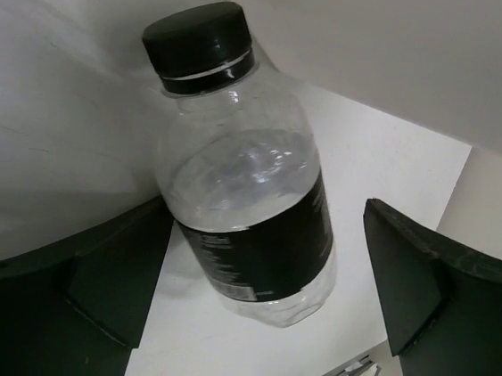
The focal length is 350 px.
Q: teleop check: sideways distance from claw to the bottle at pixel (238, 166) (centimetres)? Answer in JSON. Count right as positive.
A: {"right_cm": -0.7}
